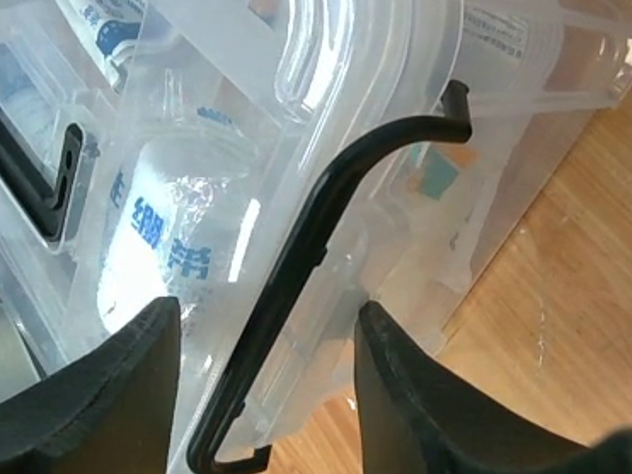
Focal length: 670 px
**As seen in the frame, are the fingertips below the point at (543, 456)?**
no

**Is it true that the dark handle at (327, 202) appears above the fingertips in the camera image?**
yes

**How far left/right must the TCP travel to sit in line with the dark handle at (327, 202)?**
1.2 centimeters to the right

